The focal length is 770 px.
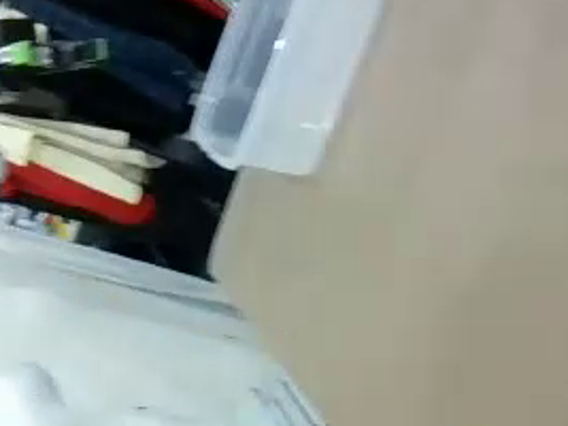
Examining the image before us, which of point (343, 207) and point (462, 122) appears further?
point (343, 207)

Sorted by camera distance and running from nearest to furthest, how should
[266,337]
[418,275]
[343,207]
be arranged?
1. [418,275]
2. [343,207]
3. [266,337]

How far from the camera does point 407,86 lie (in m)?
0.74

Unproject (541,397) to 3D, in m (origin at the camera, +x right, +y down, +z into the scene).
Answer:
(0.168, 0.117, 0.469)

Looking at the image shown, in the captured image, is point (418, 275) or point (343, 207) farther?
point (343, 207)

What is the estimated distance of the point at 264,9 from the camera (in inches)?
36.65

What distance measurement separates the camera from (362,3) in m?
0.81

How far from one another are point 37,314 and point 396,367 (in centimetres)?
150.3

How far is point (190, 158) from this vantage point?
7.272 ft

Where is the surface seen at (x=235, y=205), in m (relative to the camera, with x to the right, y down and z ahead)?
(-0.069, -0.011, 1.083)

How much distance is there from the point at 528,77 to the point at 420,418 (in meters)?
0.28

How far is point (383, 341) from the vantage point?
2.140 ft

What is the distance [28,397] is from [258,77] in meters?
0.49

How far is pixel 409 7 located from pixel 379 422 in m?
0.42

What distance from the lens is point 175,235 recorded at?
7.911 ft

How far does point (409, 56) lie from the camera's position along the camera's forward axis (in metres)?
0.75

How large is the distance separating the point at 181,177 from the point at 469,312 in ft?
5.71

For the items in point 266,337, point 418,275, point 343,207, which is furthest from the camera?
point 266,337

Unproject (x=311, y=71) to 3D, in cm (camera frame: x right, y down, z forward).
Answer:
(3.0, -15.0, 80.7)

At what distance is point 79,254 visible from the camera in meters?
2.29

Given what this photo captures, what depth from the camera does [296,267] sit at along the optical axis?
850 mm

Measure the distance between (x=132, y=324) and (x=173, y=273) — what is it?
461mm
